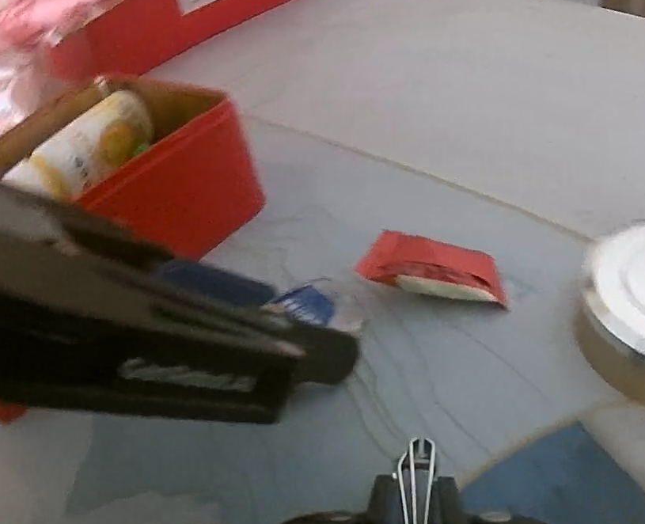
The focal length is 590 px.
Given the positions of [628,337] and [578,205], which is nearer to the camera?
[628,337]

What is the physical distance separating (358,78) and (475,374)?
0.284m

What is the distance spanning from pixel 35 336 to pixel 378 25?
0.482 m

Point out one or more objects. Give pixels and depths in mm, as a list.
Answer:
- long red box (191, 7): 576 mm

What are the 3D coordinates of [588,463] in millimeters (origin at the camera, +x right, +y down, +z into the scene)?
(82, 62, 162)

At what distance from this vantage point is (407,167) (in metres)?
0.313

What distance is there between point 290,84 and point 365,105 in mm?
86

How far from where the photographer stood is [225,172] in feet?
0.940

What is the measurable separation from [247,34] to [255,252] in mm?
382

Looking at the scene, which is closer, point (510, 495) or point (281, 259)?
point (510, 495)

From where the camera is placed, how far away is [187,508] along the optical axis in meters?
0.186

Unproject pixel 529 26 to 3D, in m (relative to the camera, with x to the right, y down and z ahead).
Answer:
(0.164, -0.204, 0.448)

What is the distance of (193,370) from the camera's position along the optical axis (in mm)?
119

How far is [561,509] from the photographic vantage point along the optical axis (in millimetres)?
153

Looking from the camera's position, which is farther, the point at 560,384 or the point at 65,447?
the point at 65,447

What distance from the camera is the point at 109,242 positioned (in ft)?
0.623

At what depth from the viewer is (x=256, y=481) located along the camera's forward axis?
18.8 cm

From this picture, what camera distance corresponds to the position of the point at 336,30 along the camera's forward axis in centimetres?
52.3
